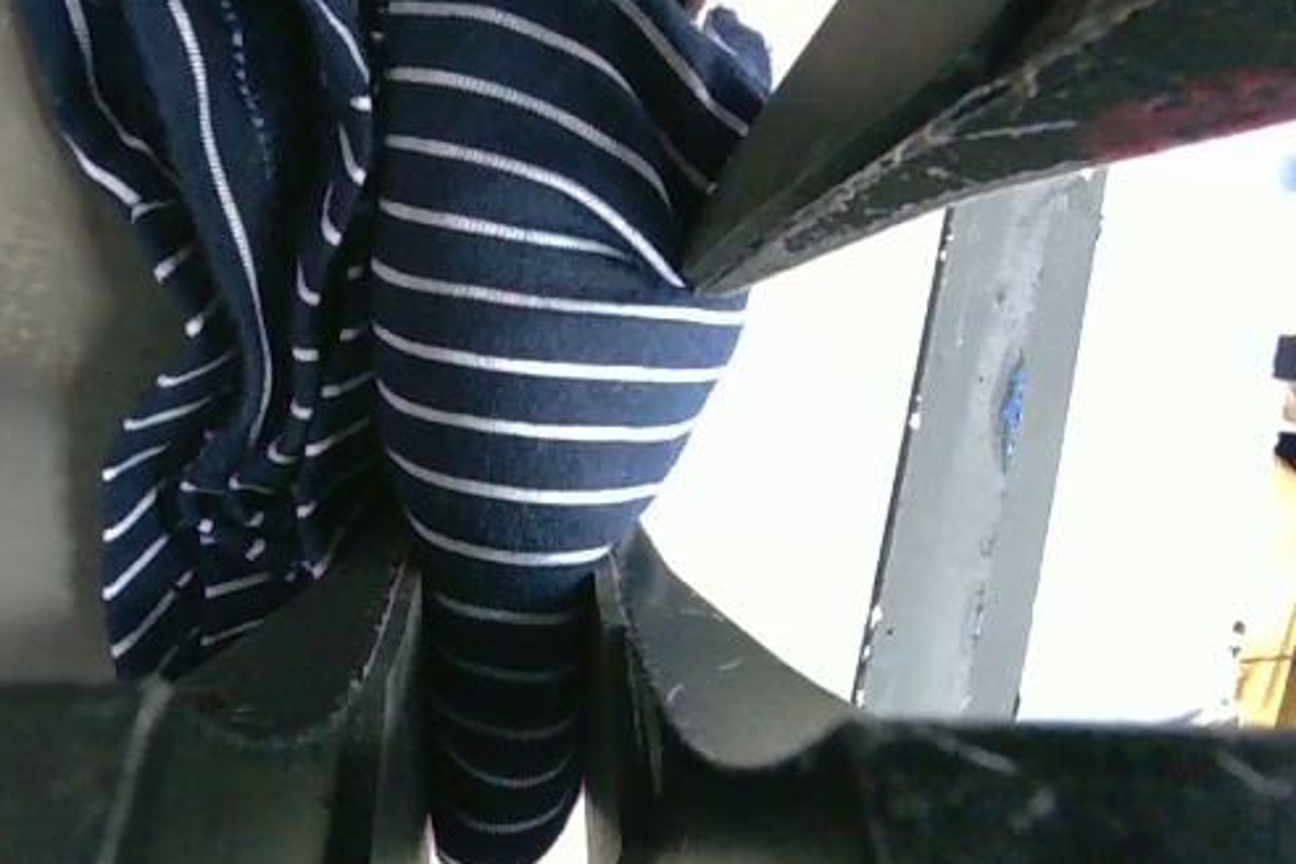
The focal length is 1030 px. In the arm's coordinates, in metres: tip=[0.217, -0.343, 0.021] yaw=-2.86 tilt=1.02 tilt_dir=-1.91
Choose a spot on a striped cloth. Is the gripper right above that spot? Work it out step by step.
Striped cloth: at (409, 154)
Spot straight below the gripper: (463, 493)
Offset right in the image ≈ -0.038 m
Offset up in the image ≈ 0.045 m
Image right, in the arm's axes = (cos(yaw), sin(yaw)) = (cos(-2.86), sin(-2.86)) = (-0.961, -0.278)
Image up, in the arm's axes = (-sin(yaw), cos(yaw)) = (0.278, -0.961)
Move = offset right * image right + offset up * image up = -0.038 * (-0.961, -0.278) + 0.045 * (0.278, -0.961) = (0.049, -0.033) m
Target = tip + move = (0.217, -0.343) + (0.049, -0.033) = (0.266, -0.376) m
Distance to move = sqrt(0.049^2 + (-0.033)^2) = 0.059 m
Lined up (within 0.02 m)? 0.059 >= 0.02, so no
